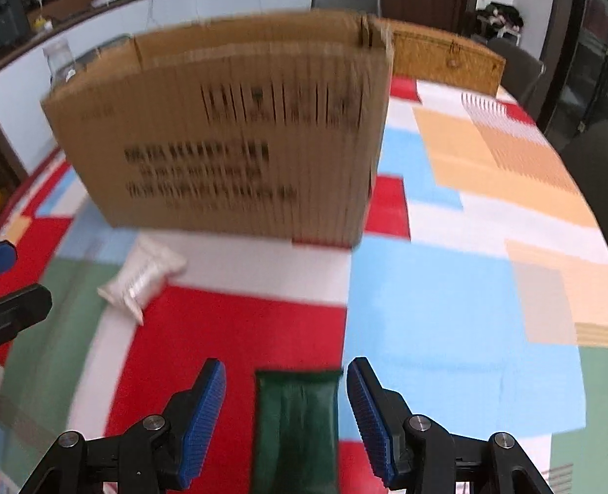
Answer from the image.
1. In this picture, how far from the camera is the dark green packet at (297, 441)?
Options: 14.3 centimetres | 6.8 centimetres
14.3 centimetres
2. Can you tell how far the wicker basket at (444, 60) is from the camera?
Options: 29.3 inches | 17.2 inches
17.2 inches
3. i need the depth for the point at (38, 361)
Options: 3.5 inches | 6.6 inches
6.6 inches
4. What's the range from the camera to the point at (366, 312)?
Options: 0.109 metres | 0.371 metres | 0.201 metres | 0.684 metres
0.201 metres
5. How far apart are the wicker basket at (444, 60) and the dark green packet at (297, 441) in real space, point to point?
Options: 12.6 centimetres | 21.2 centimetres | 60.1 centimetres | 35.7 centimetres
60.1 centimetres
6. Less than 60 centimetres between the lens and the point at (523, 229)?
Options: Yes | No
Yes
